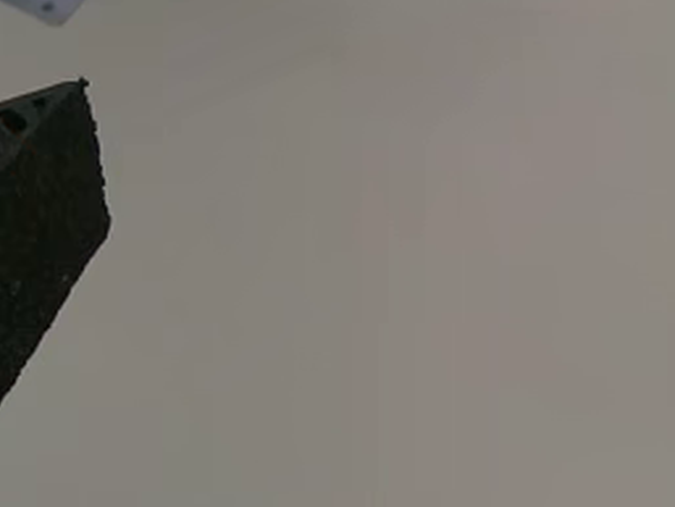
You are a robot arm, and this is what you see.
The spot at 437,182: more than 60 cm from the lens or not?
A: Yes
B: No

B: No

So how far away from us is the spot at 235,358 in this picture?
A: 6.1 cm
B: 37.1 cm
C: 20.4 cm
D: 11.2 cm

B: 37.1 cm

The spot at 434,174 and the spot at 9,242: which is further from the camera?
A: the spot at 434,174
B: the spot at 9,242

A: the spot at 434,174

Need depth of the spot at 566,371 from the camera.
A: 10.4 cm
B: 19.8 cm
C: 71.3 cm
D: 37.6 cm

D: 37.6 cm

How far into the scene is the spot at 460,119, counting from the camera?
A: 41.1 cm
B: 19.8 cm

A: 41.1 cm

Quick one: depth of the spot at 59,45?
A: 41.1 cm
B: 70.3 cm

A: 41.1 cm

